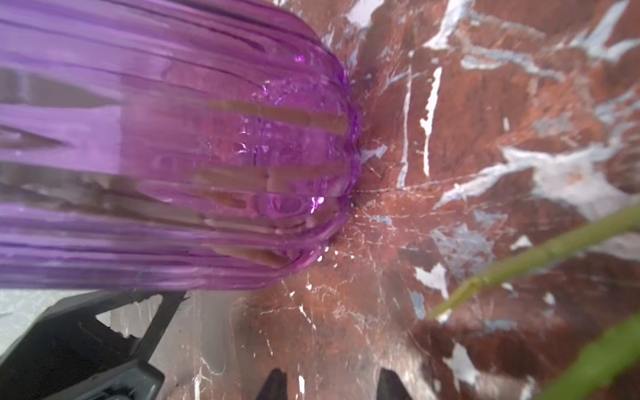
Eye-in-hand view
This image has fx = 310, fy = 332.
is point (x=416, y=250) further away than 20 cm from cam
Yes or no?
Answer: No.
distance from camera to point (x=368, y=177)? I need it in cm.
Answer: 11.9 cm.
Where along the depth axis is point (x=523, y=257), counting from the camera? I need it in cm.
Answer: 7.9 cm.
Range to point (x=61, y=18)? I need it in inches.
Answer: 2.8 in.
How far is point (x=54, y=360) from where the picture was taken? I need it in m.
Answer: 0.172 m.
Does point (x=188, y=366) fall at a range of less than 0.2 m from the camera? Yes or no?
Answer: No.
